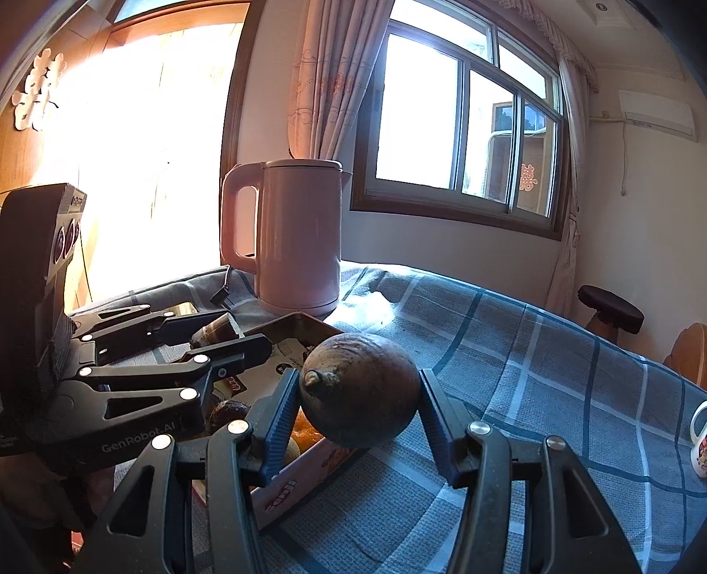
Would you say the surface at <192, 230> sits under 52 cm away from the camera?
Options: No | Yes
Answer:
No
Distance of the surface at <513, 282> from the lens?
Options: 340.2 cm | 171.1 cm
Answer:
171.1 cm
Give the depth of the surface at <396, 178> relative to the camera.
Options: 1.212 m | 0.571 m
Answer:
1.212 m
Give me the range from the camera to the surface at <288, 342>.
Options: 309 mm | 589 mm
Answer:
309 mm
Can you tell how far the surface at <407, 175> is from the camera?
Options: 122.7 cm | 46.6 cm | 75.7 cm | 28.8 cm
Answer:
122.7 cm
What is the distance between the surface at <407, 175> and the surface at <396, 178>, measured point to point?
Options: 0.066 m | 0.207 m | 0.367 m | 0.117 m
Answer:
0.066 m
